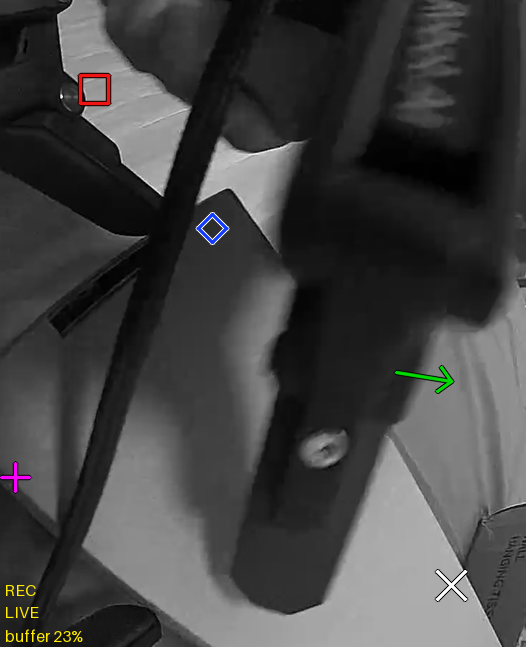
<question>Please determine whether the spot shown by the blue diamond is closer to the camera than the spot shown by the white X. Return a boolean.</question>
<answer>true</answer>
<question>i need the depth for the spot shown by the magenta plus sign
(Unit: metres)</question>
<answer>0.076m</answer>
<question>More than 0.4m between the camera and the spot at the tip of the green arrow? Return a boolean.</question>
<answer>false</answer>
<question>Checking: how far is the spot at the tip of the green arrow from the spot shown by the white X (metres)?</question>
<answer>0.156m</answer>
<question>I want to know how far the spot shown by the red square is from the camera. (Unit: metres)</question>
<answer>0.886m</answer>
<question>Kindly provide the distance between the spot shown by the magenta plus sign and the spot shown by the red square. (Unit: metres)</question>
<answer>1.065m</answer>
